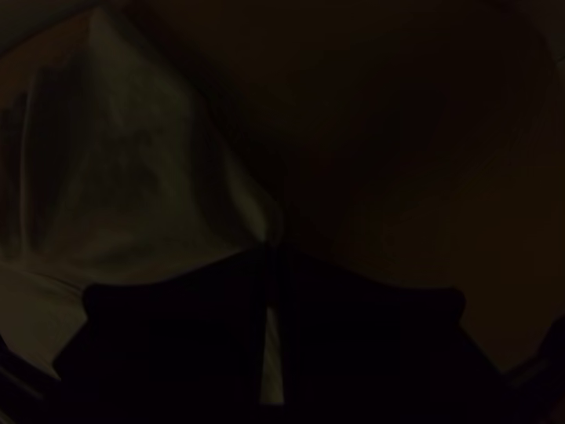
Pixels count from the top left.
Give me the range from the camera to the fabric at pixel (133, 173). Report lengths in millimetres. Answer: 111 mm
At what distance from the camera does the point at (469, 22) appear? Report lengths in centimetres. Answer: 12.7 cm
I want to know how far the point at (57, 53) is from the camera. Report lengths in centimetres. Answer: 9.6 cm
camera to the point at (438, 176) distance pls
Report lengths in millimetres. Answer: 133 mm
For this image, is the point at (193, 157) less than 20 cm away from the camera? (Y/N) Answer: Y
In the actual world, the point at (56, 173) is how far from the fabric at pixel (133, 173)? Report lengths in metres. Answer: 0.052 m
